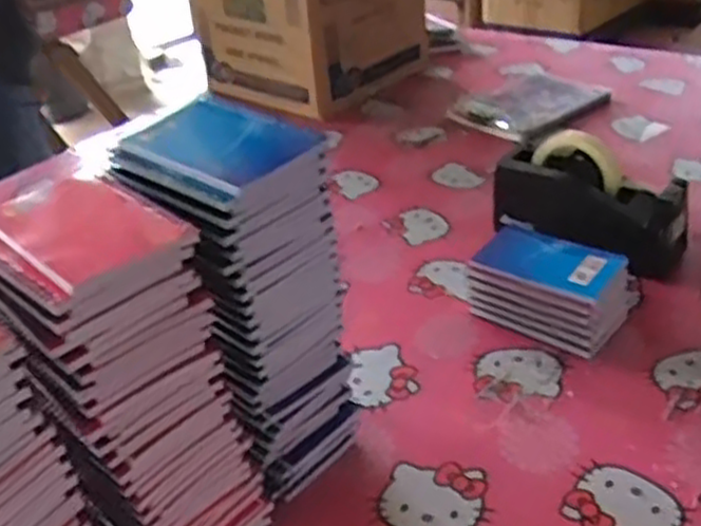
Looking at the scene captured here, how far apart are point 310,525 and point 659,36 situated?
2.485 meters

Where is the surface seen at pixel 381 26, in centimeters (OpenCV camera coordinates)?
(5.1, -38.7, 130.3)

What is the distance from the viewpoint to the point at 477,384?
720mm

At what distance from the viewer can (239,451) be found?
1.814ft

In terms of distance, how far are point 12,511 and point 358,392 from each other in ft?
1.170

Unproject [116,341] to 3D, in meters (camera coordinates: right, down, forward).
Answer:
(-0.133, 0.045, 0.454)

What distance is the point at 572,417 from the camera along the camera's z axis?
0.673 meters

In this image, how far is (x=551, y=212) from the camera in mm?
861

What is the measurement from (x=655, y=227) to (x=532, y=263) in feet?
0.480

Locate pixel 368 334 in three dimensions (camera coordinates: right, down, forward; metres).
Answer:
(0.018, 0.071, 0.785)

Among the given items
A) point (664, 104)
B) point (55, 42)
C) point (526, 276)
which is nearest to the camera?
point (526, 276)

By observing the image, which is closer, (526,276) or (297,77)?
(526,276)

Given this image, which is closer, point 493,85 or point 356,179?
point 356,179

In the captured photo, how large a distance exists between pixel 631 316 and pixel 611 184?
0.492 ft

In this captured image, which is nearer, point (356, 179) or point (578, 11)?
point (356, 179)

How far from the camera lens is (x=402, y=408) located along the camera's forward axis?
0.704m

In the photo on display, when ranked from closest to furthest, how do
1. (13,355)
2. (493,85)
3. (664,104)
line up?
(13,355), (664,104), (493,85)

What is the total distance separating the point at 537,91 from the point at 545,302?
2.049 feet

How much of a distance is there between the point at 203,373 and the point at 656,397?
402 millimetres

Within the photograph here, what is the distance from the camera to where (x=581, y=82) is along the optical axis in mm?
1300

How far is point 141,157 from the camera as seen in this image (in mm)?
539

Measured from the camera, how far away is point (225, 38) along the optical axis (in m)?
1.341

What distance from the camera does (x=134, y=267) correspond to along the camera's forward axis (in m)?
0.450
